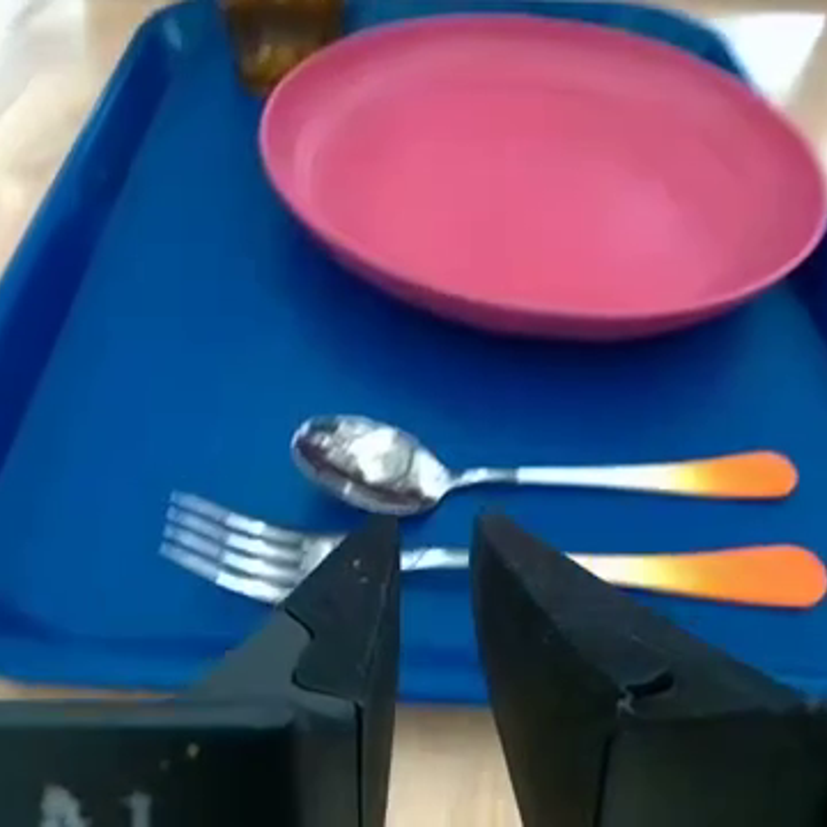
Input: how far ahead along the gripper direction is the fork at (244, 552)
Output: about 11.3 cm
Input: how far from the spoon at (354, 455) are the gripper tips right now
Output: about 13.7 cm
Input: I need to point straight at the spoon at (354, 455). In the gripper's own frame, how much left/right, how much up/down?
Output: 1.4 cm left and 3.9 cm down
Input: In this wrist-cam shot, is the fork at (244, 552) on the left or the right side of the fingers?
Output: left
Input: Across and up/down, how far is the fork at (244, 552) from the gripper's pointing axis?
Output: 4.9 cm left and 6.5 cm down
